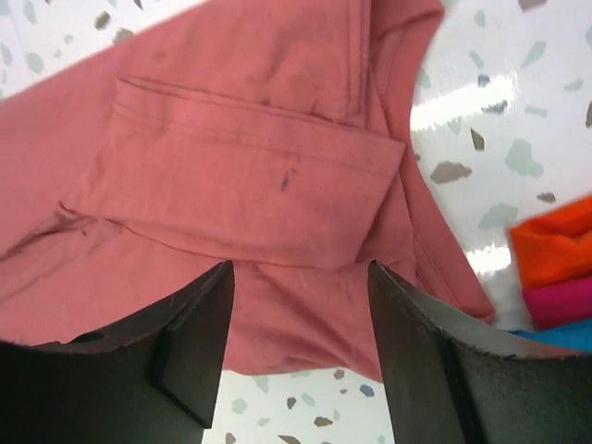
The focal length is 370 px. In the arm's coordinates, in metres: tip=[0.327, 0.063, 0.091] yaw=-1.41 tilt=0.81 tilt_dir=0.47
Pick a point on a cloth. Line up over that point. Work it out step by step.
Cloth: at (551, 242)
Going straight down, the gripper lands at: (338, 244)
Gap right in the picture ≈ 0.108 m
Gap up in the picture ≈ 0.008 m
Picture right, in the arm's axes = (cos(yaw), sin(yaw)) = (cos(-1.41), sin(-1.41)) = (0.160, -0.987)
Picture up, in the arm's axes = (-sin(yaw), cos(yaw)) = (0.987, 0.160)
Move = gap right * picture right + gap up * picture up = 0.108 * (0.160, -0.987) + 0.008 * (0.987, 0.160) = (0.025, -0.105) m
Target = tip + move = (0.327, 0.063) + (0.025, -0.105) = (0.352, -0.042) m
Length of the move = sqrt(0.025^2 + (-0.105)^2) = 0.108 m
Lined up before moving (within 0.02 m)? 0.108 >= 0.02, so no
